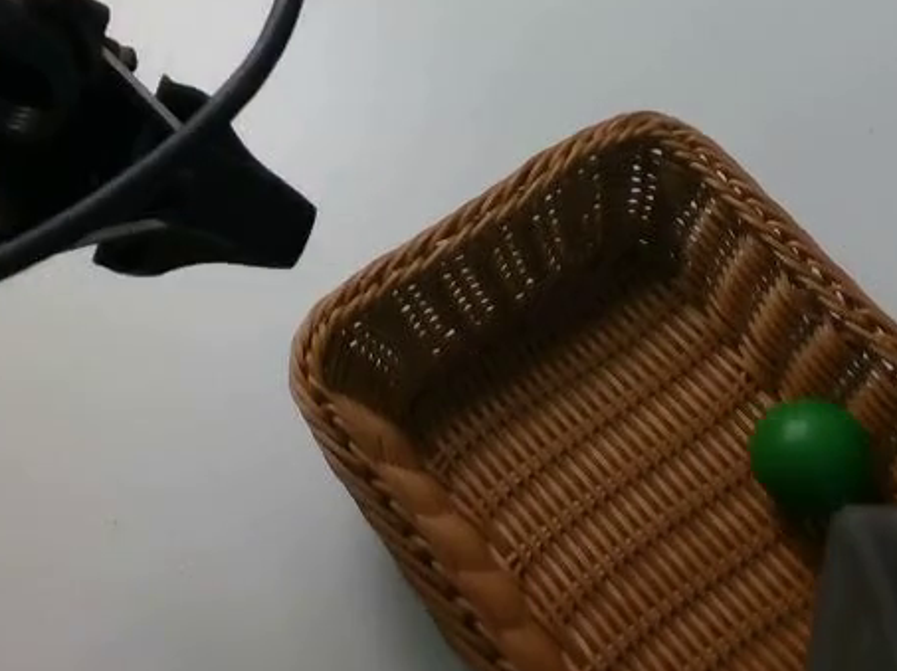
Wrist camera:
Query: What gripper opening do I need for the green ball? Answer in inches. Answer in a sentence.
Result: It's about 1.7 inches across.
